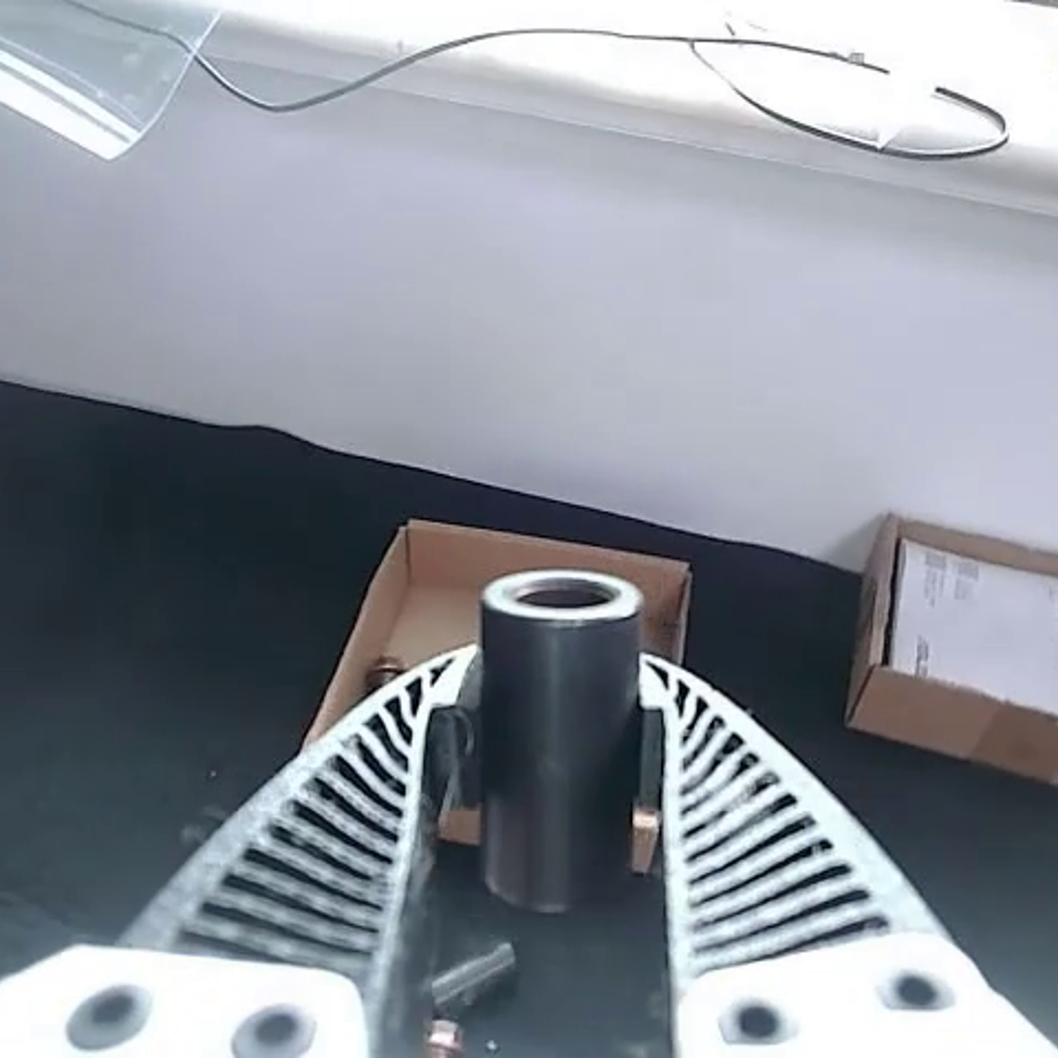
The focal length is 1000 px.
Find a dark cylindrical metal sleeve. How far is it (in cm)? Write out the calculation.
Location: (558, 706)
Edge pixels: (481, 740), (637, 742)
Apparent size = sqrt((637 - 481)^2 + (742 - 740)^2) = 156 px
Real size: about 1.9 cm
Depth = focal length * real size / apparent size = 1000 * 1.9 / 156 = 12.2 cm
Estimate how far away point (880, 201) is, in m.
0.453
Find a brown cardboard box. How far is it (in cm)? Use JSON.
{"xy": [946, 717], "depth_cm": 48.5}
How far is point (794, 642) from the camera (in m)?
0.551
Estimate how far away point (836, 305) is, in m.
0.490
